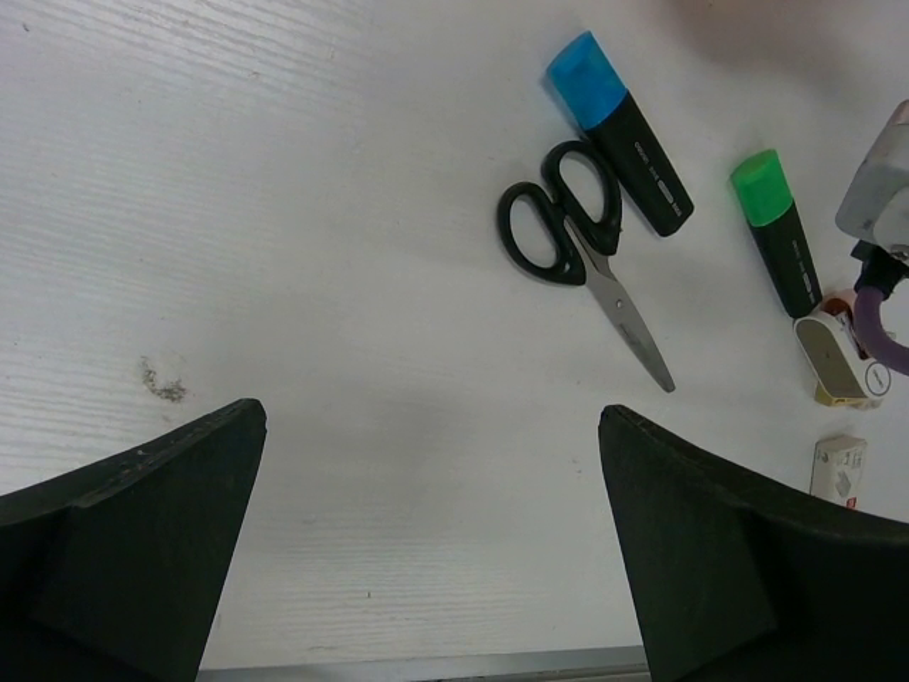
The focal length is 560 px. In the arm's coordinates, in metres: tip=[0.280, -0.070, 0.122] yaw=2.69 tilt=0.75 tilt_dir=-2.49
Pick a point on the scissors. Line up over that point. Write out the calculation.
Scissors: at (590, 270)
Going straight down, the gripper lands at: (343, 335)
Error right in the image ≈ 0.123 m
Error up in the image ≈ 0.026 m
Image right, in the arm's axes = (cos(yaw), sin(yaw)) = (cos(2.69), sin(2.69)) = (-0.900, 0.436)
Image up, in the arm's axes = (-sin(yaw), cos(yaw)) = (-0.436, -0.900)
Move = error right × image right + error up × image up = 0.123 × (-0.900, 0.436) + 0.026 × (-0.436, -0.900) = (-0.122, 0.030) m
Goal = tip + move = (0.280, -0.070) + (-0.122, 0.030) = (0.158, -0.040) m
Length of the move = √((-0.122)² + 0.030²) = 0.126 m
Already lined up (within 0.02 m)? 0.126 ≥ 0.02, so no
